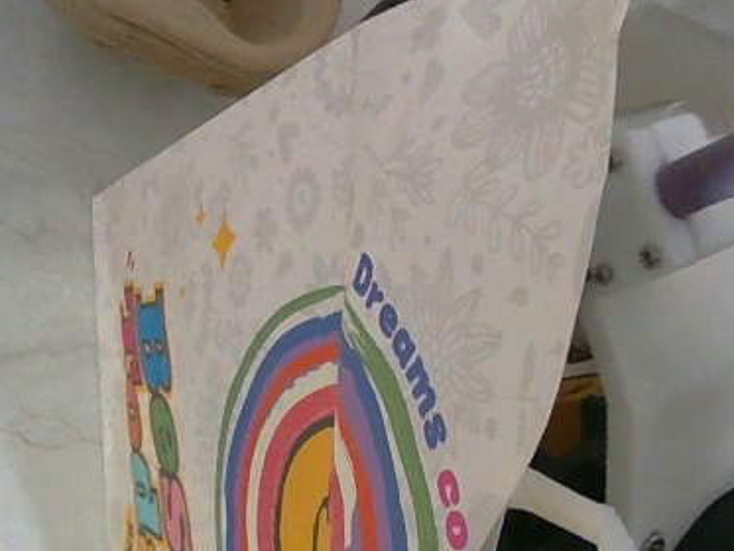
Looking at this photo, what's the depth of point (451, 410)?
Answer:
Around 9.9cm
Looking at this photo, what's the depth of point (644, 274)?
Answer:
Around 11.7cm
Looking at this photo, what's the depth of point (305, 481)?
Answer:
Around 14.0cm
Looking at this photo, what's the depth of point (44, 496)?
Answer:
Around 29.3cm
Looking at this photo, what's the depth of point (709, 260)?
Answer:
Around 12.4cm
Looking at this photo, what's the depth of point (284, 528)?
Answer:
Around 14.7cm
